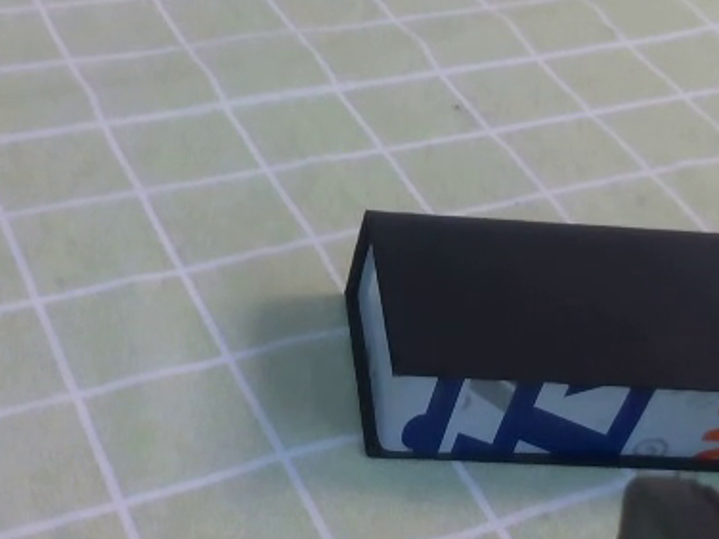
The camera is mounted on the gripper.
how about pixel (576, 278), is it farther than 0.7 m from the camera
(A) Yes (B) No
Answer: (B) No
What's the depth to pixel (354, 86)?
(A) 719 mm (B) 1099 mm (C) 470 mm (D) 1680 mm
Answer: (C) 470 mm
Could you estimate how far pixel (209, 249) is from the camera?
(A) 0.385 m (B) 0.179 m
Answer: (A) 0.385 m
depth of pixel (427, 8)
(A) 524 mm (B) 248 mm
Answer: (A) 524 mm
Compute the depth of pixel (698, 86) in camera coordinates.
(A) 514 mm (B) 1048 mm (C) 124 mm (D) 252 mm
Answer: (A) 514 mm
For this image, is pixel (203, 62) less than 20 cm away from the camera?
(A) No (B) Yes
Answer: (A) No
